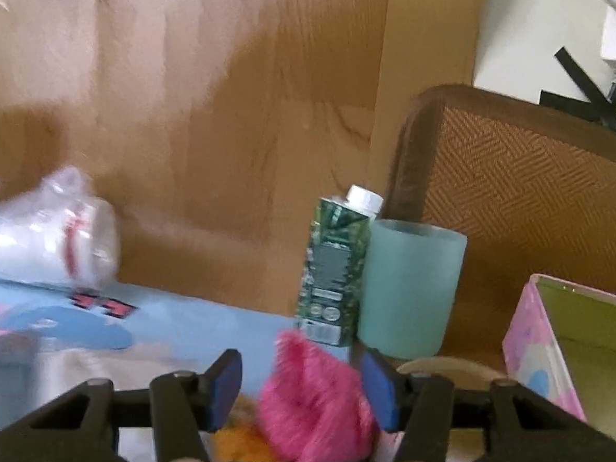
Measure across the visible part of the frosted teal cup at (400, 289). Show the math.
Actual span ≈ 7.5 cm
Endpoints: (362, 284), (454, 297)
Span in pixels = √((454 − 362)² + (297 − 284)²) = 93 px
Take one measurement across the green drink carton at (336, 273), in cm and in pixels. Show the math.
Actual span ≈ 4.8 cm
Endpoints: (304, 269), (361, 277)
Span in pixels = √((361 − 304)² + (277 − 269)²) = 58 px
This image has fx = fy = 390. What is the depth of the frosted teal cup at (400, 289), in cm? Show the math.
Distance from the camera = focal length × actual span ÷ span in pixels = 390 × 7.5 ÷ 93 = 31.5 cm
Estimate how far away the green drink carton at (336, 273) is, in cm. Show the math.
Distance from the camera = focal length × actual span ÷ span in pixels = 390 × 4.8 ÷ 58 = 32.3 cm
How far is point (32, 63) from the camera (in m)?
0.361
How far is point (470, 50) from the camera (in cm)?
28.9
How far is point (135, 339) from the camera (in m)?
0.273
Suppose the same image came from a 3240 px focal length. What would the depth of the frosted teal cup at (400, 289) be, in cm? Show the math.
Distance from the camera = focal length × actual span ÷ span in pixels = 3240 × 7.5 ÷ 93 = 261.3 cm
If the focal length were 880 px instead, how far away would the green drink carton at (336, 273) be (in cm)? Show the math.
Distance from the camera = focal length × actual span ÷ span in pixels = 880 × 4.8 ÷ 58 = 72.8 cm
